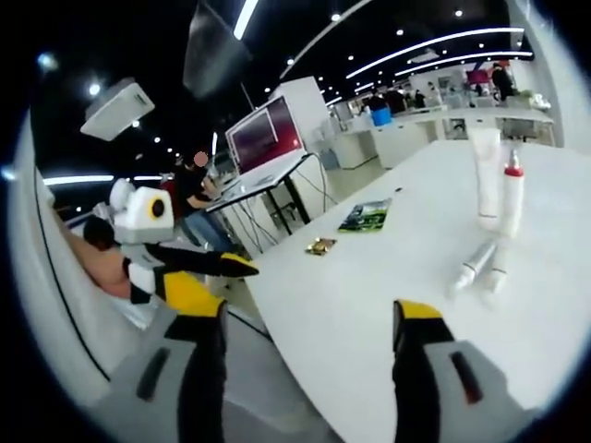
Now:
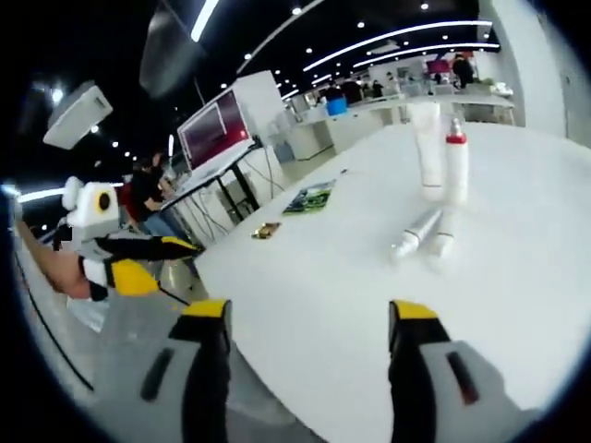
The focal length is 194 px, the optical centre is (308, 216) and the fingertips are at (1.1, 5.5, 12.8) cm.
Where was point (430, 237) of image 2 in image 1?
[485, 272]
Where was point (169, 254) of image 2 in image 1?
[228, 271]
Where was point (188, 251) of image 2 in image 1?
[250, 270]
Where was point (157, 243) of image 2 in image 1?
[215, 258]
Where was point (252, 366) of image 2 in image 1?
[293, 374]
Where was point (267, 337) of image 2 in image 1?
[317, 356]
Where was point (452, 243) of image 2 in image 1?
[505, 279]
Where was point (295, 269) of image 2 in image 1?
[351, 291]
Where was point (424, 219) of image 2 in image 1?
[481, 252]
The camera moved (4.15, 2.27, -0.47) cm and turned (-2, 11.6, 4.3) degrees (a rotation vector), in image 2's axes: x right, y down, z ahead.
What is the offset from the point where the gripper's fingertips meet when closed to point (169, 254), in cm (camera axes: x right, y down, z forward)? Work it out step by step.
In image 1: (228, 271)
Lens distortion: too large to triangulate
Estimated depth ≈ 18.4 cm
Right of the camera ≈ -16.6 cm
Down from the camera ≈ 4.6 cm
From the fingertips = (right, down, depth) − fingertips = (-16.6, 4.6, 18.4) − (1.1, 5.5, 12.8) = (-17.7, -0.9, 5.6) cm
If I closed now, would that point be between the fingertips? no
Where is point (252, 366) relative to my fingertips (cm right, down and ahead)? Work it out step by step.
In image 1: (293, 374)
Lens distortion: too large to triangulate
Estimated depth ≈ 18.1 cm
Right of the camera ≈ -7.0 cm
Down from the camera ≈ 19.0 cm
From the fingertips = (right, down, depth) − fingertips = (-7.0, 19.0, 18.1) − (1.1, 5.5, 12.8) = (-8.1, 13.5, 5.3) cm
If I closed now, would that point be between the fingertips? no
